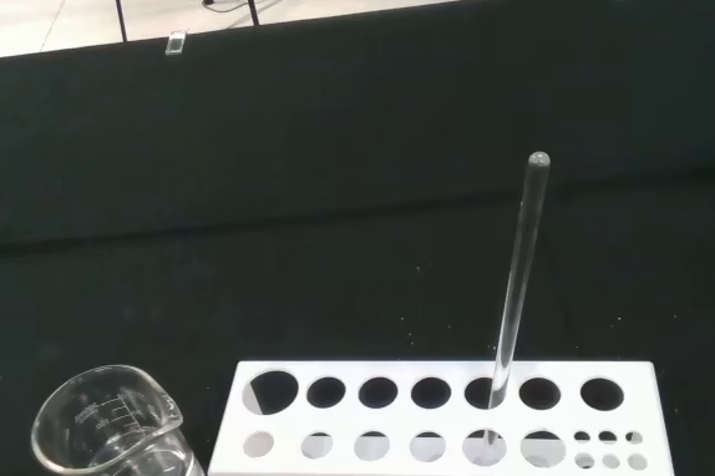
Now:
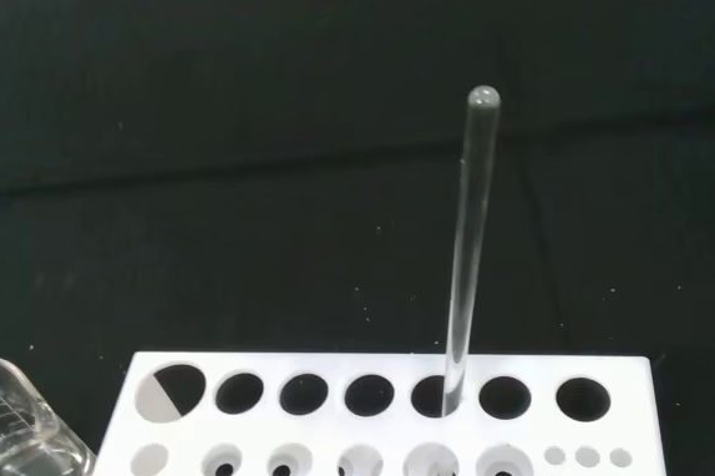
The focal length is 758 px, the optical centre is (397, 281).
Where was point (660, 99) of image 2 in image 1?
[654, 159]
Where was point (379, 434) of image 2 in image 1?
[441, 422]
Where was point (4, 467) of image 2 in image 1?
[126, 460]
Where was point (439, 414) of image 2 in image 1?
[486, 407]
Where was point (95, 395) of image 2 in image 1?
[183, 407]
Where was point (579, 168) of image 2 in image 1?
[587, 218]
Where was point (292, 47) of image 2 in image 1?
[334, 116]
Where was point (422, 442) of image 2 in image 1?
[476, 429]
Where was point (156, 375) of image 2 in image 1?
[254, 381]
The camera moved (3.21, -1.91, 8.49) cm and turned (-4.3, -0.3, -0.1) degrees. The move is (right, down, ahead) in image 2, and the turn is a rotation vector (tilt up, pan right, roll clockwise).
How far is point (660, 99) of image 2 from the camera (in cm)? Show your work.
In image 1: (654, 159)
Lens distortion: small
Without the rotation = (654, 159) rotated by (4.3, 0.3, 0.1) degrees = (663, 100)
Disparity in x = 663 - 660 = 3 px, too small to triangulate
Estimated depth ≈ 55.8 cm
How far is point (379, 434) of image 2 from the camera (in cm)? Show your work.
In image 1: (441, 422)
Lens distortion: small
Without the rotation = (441, 422) rotated by (4.3, 0.3, 0.1) degrees = (444, 364)
Disparity in y = 364 - 434 = -70 px
Pixels from centre = 364 - 281 = 83 px
Depth = (focal length × move down - pixels from centre × move ahead) / disparity = (758 × (-1.91) - 83 × 8.49) / (-70) = (-1447.78 - 704.67) / (-70) = -2152.45 / (-70) = 30.7 cm
